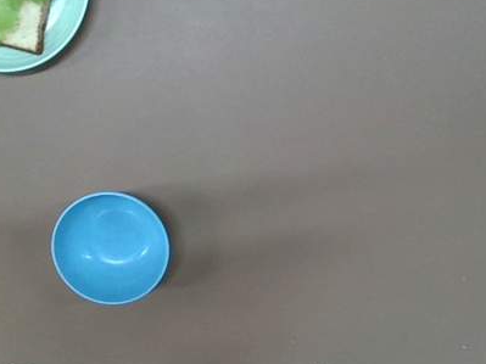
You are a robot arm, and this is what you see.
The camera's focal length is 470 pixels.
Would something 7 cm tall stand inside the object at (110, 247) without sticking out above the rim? No.
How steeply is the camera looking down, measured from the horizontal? About 79 deg.
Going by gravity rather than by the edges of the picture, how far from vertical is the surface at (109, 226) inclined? About 81 deg.
